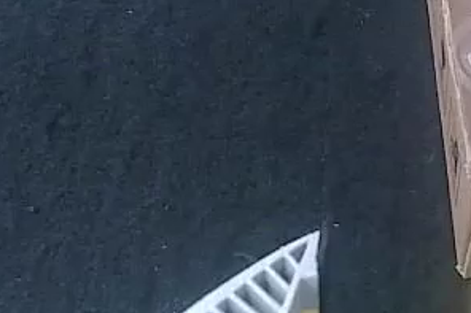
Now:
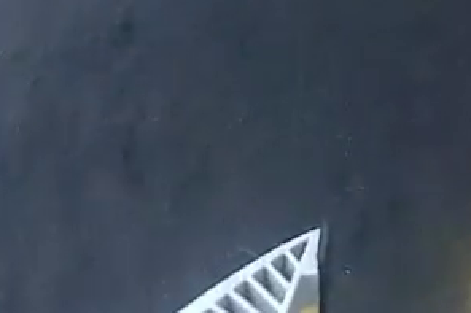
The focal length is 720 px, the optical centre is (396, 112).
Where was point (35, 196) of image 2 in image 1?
out of view
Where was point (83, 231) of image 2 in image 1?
out of view
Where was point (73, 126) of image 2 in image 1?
out of view
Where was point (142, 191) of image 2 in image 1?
out of view
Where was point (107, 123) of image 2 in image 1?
out of view
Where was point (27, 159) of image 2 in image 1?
out of view
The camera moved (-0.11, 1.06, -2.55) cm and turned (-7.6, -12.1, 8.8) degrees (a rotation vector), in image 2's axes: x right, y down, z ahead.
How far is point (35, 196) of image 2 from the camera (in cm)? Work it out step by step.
Match in image 1: out of view, so can't triangulate
Estimated depth ≈ 29.1 cm
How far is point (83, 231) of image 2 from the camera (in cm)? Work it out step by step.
Match in image 1: out of view, so can't triangulate
Estimated depth ≈ 27.6 cm
